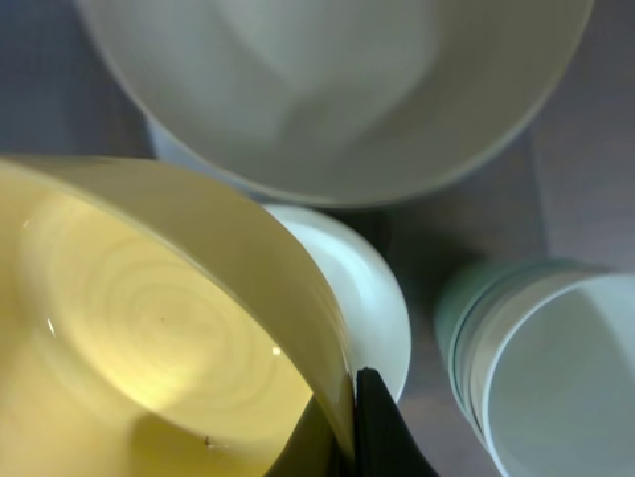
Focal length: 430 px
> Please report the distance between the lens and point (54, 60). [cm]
Maybe 25.9 cm.
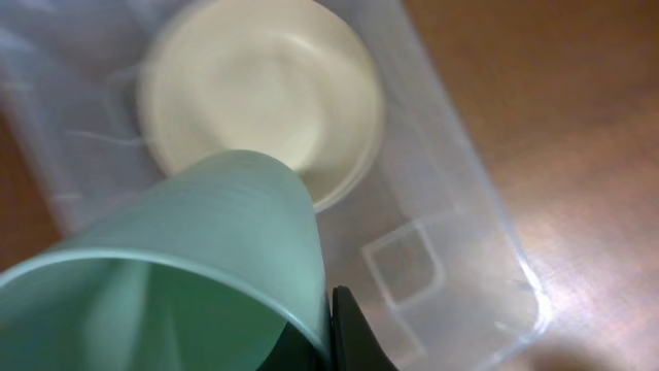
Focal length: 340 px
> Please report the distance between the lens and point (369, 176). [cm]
Maybe 38.6 cm.
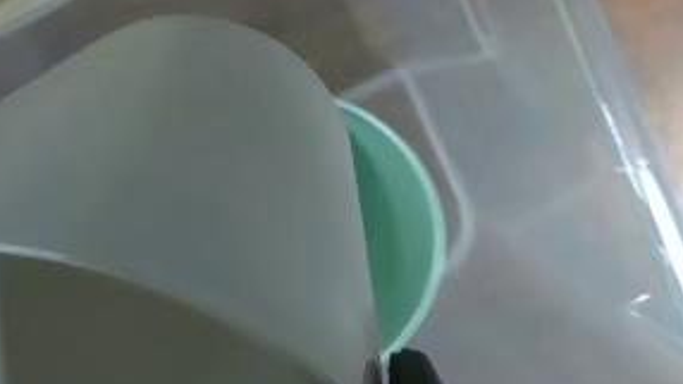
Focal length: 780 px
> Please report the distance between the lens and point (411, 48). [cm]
Maybe 27.7 cm.
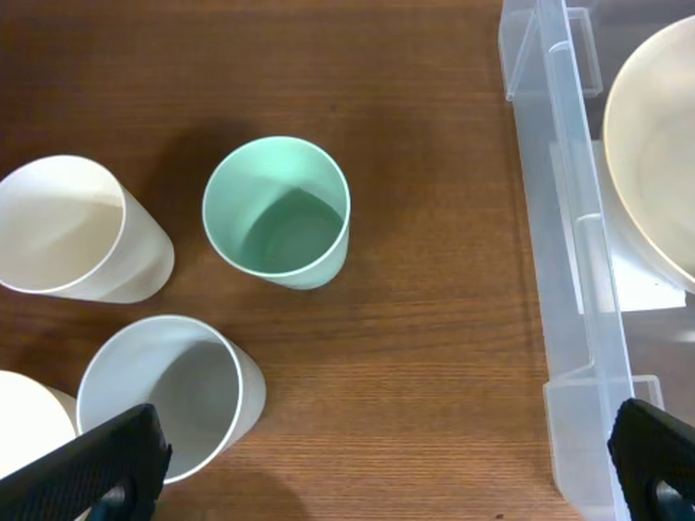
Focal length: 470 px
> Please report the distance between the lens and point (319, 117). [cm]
Maybe 36.2 cm.
